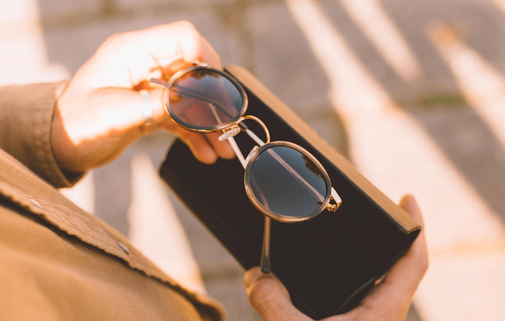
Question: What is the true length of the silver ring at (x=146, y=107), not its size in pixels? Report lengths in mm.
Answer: approx. 23 millimeters

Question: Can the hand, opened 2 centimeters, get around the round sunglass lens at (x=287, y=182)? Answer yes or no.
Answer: no

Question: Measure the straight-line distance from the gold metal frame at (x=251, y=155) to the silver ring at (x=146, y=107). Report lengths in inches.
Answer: approx. 3.1 inches

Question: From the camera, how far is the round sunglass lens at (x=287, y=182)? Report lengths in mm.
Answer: approx. 227 millimeters

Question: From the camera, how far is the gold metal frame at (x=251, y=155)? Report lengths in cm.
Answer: approx. 22.8 centimeters

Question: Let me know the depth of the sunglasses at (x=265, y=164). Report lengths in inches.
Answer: approx. 9.0 inches

